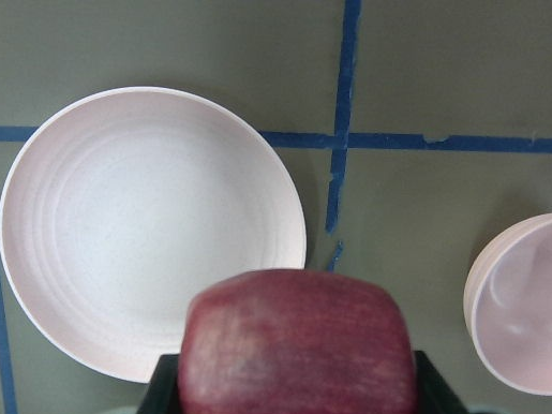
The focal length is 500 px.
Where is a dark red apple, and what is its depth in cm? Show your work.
Pixel: (297, 375)
Edges: (179, 392), (415, 392)
Span in pixels = 415 - 179 = 236 px
Actual span: about 6.1 cm
Distance from the camera = focal length * actual span / span in pixels = 500 * 6.1 / 236 = 12.9 cm
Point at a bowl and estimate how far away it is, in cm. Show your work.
Pixel: (145, 195)
Edges: (21, 306), (256, 133)
Span in pixels = sqrt((256 - 21)^2 + (306 - 133)^2) = 292 px
Actual span: about 19.2 cm
Distance from the camera = focal length * actual span / span in pixels = 500 * 19.2 / 292 = 32.9 cm
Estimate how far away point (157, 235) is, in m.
0.344
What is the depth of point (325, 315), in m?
0.131
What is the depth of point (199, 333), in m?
0.135
